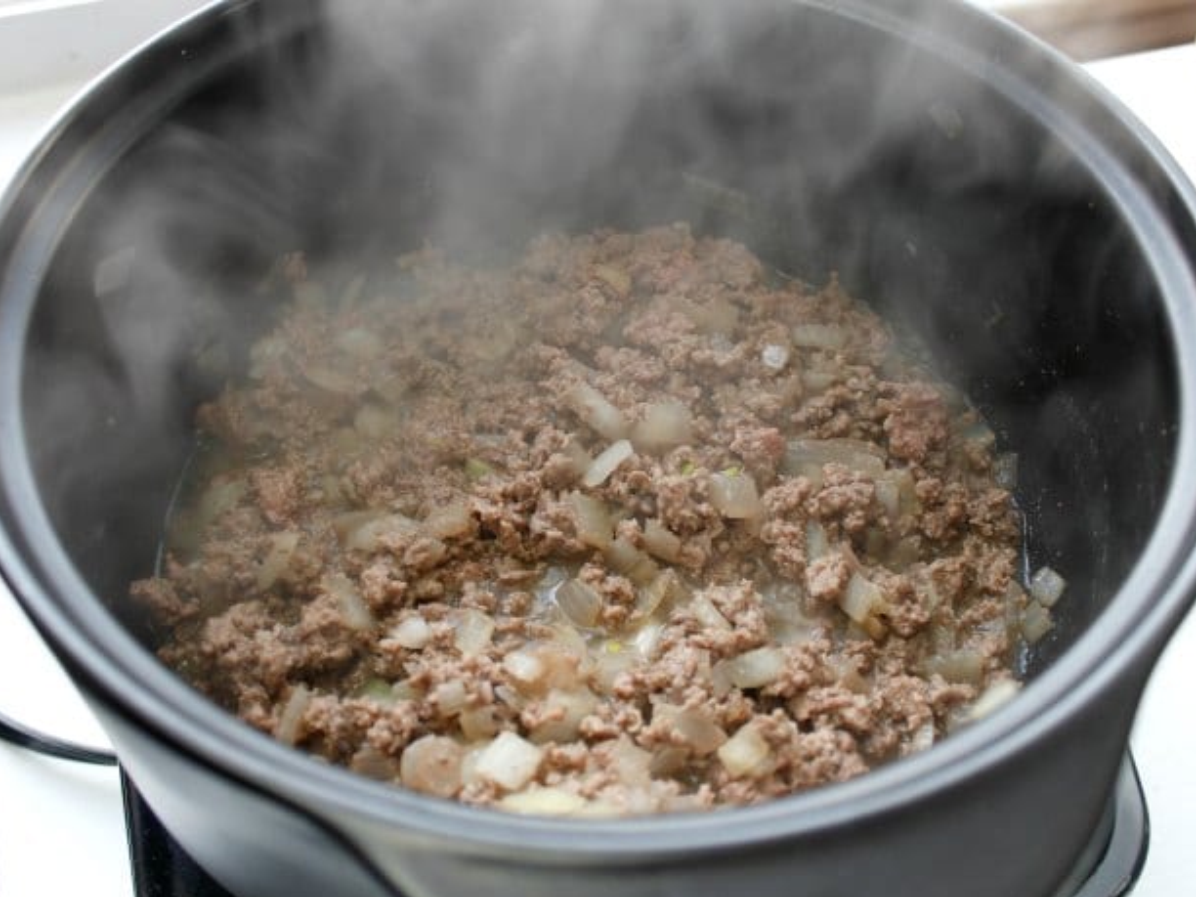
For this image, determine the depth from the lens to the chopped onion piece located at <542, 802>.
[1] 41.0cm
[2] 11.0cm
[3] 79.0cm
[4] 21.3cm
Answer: [1] 41.0cm
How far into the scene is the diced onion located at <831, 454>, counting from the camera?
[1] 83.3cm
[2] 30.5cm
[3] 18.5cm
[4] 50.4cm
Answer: [4] 50.4cm
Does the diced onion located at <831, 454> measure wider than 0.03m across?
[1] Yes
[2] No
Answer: [2] No
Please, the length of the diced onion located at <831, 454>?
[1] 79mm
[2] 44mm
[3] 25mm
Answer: [3] 25mm
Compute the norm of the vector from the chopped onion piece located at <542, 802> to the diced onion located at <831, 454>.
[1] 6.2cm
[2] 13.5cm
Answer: [2] 13.5cm
